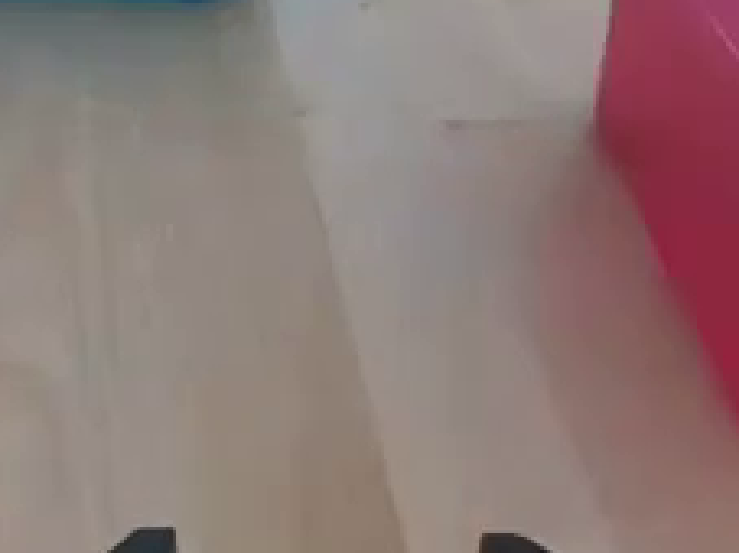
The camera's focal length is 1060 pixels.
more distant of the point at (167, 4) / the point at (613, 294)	the point at (167, 4)
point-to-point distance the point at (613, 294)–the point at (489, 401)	61 mm
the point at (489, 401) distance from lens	268 mm
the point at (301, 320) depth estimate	283 mm
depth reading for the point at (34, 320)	269 mm
